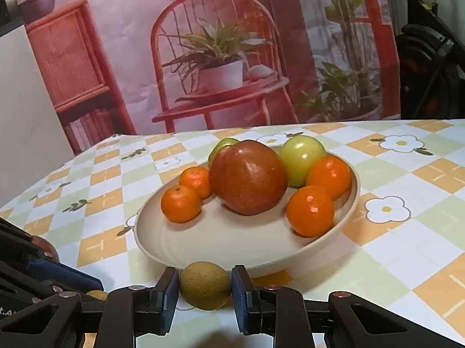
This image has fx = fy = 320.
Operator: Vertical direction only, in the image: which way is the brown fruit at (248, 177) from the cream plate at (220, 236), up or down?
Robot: Up.
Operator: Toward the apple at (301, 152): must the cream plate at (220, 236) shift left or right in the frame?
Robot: Right.
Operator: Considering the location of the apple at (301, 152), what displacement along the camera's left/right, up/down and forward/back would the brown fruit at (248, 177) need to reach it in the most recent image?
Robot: 4.9 cm to the right / 2.4 cm up / 1.8 cm forward.
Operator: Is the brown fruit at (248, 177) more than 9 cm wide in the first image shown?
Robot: No.
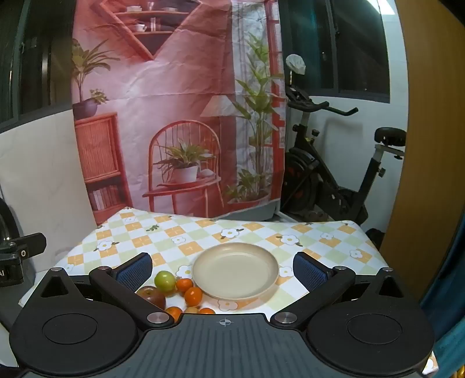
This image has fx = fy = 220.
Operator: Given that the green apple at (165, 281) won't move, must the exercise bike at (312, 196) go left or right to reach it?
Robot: Left.
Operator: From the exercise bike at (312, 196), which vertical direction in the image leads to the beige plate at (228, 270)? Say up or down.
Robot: Down.
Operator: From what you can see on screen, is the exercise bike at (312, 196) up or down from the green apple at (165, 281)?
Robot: Up.
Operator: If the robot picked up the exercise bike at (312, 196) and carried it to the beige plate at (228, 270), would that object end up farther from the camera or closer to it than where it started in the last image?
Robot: Closer.
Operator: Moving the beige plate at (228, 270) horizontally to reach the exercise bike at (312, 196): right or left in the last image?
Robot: Right.
